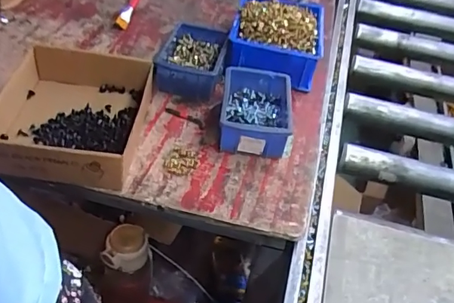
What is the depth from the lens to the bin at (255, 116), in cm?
65.8
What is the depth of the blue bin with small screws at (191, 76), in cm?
74.4
